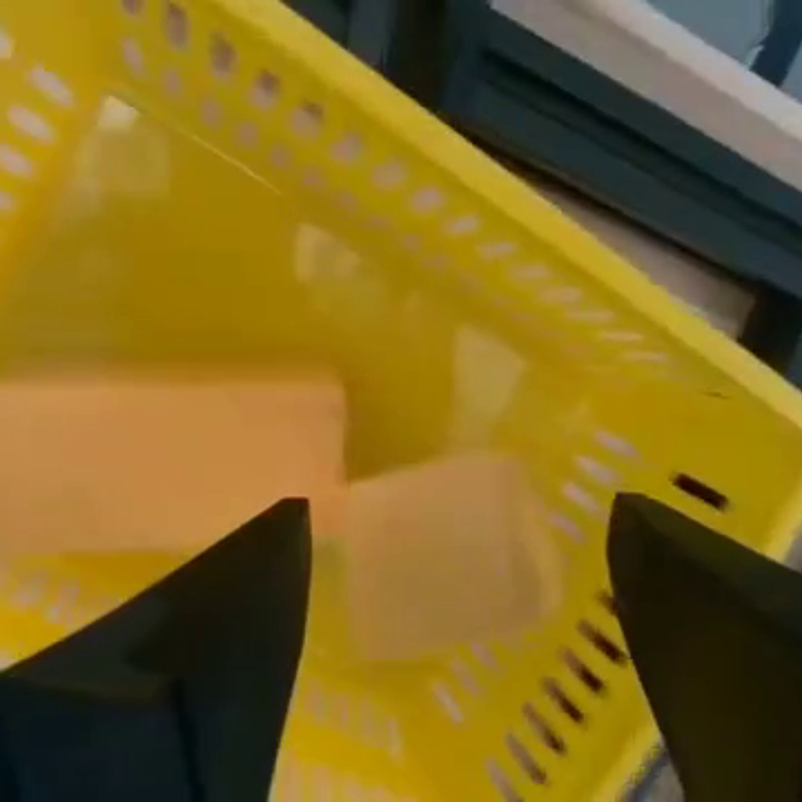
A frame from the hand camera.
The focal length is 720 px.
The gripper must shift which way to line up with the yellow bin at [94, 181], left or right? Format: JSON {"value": "left"}
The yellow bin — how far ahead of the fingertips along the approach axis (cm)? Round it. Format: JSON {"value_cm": 4}
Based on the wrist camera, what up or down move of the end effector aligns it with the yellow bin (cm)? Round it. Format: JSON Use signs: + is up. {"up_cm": 5}
